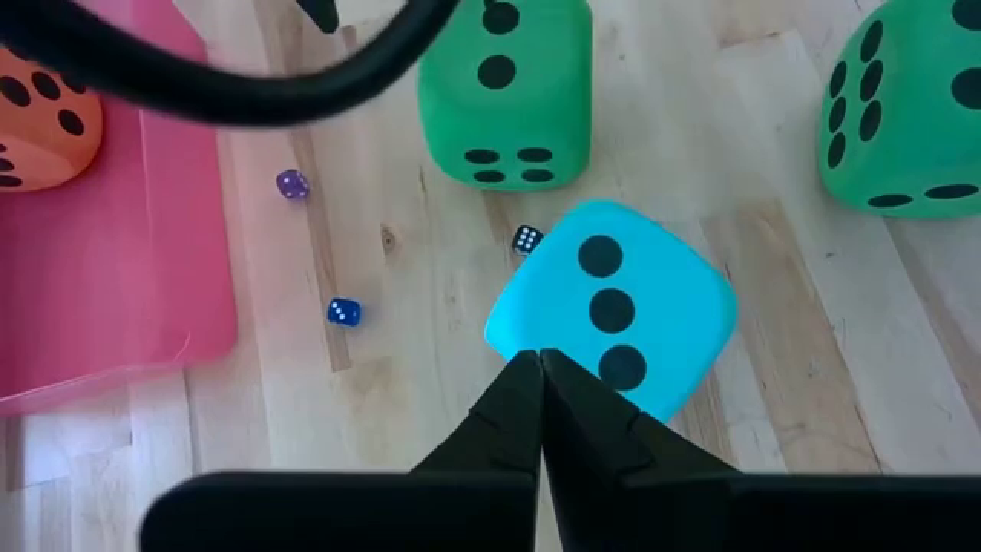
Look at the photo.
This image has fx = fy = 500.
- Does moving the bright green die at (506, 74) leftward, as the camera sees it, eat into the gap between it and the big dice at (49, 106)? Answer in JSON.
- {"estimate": "yes"}
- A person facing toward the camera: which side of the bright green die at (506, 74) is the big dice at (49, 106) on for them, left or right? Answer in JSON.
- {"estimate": "right"}
